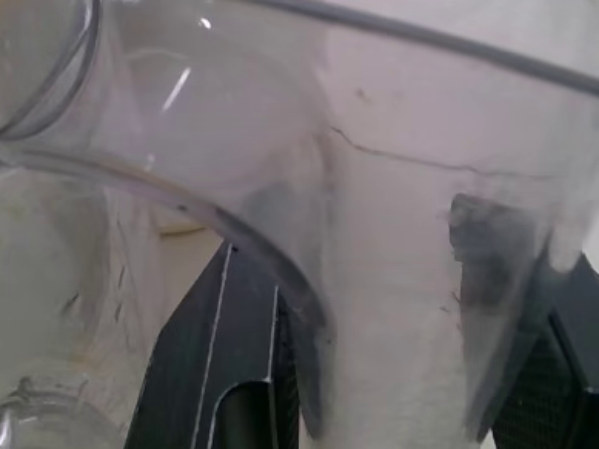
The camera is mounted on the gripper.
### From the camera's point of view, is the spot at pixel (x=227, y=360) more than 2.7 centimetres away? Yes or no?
yes

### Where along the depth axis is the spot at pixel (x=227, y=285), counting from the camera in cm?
roughly 7.2 centimetres

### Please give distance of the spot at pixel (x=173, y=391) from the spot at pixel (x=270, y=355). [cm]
roughly 1.1 centimetres

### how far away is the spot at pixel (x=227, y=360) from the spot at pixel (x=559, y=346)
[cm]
roughly 3.5 centimetres

